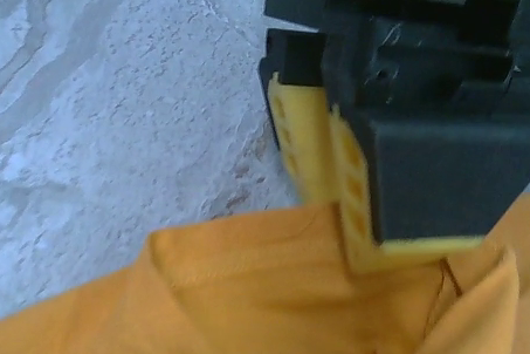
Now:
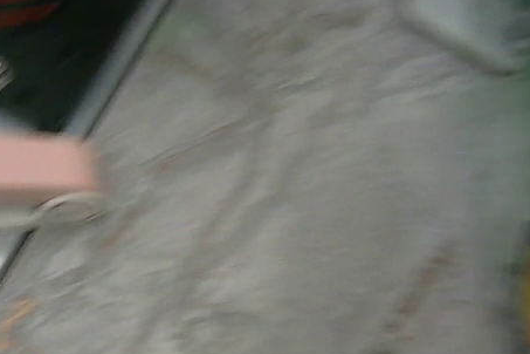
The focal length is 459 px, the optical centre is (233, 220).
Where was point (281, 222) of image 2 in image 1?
[85, 80]
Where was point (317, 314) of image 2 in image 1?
[145, 173]
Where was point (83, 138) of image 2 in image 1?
out of view
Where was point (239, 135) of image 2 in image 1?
out of view
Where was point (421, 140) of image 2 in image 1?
out of view
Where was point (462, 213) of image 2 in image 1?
hidden
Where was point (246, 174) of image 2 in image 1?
[31, 33]
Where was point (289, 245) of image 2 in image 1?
[99, 104]
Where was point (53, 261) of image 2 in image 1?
out of view
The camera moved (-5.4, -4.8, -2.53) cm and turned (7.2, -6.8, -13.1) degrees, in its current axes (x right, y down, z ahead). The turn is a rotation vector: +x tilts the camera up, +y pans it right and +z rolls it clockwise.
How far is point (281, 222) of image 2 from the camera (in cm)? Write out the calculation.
In image 1: (85, 80)
Lens distortion: small
Without the rotation = (85, 80) rotated by (-7.2, 6.8, 13.1) degrees = (173, 122)
Parallax in x = 173 - 281 = -108 px
Pixels from centre = 173 - 233 = -60 px
Depth = (focal length * move right - pixels from centre * move ahead) / parallax = (459 * (-5.4) - (-60) * (-2.53)) / (-108) = (-2478.6 - 151.8) / (-108) = -2630.4 / (-108) = 24.4 cm
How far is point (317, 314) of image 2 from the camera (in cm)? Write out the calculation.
In image 1: (145, 173)
Lens distortion: small
Without the rotation = (145, 173) rotated by (-7.2, 6.8, 13.1) degrees = (207, 219)
Parallax in x = 207 - 317 = -110 px
Pixels from centre = 207 - 233 = -26 px
Depth = (focal length * move right - pixels from centre * move ahead) / parallax = (459 * (-5.4) - (-26) * (-2.53)) / (-110) = (-2478.6 - 65.78) / (-110) = -2544.38 / (-110) = 23.1 cm
